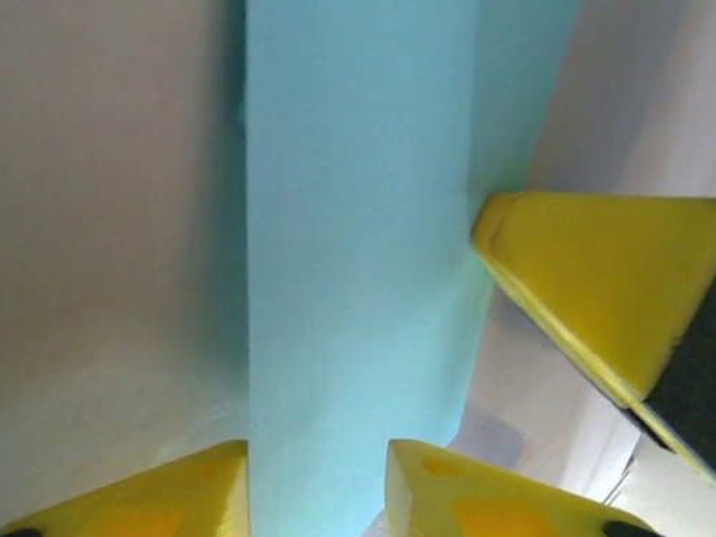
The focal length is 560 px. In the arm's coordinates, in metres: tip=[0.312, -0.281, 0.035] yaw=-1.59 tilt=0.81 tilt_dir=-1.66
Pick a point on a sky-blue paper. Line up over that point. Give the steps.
Sky-blue paper: at (406, 39)
Spot straight below the gripper: (262, 424)
Error right in the picture ≈ 0.036 m
Error up in the picture ≈ 0.062 m
Picture right, in the arm's axes = (cos(yaw), sin(yaw)) = (cos(-1.59), sin(-1.59)) = (-0.019, -1.000)
Picture up, in the arm's axes = (-sin(yaw), cos(yaw)) = (1.000, -0.019)
Move = error right × picture right + error up × picture up = 0.036 × (-0.019, -1.000) + 0.062 × (1.000, -0.019) = (0.061, -0.037) m
New position = tip + move = (0.312, -0.281) + (0.061, -0.037) = (0.373, -0.318) m
Length of the move = √(0.061² + (-0.037)²) = 0.071 m
Lined up already (within 0.02 m)? 0.071 ≥ 0.02, so no
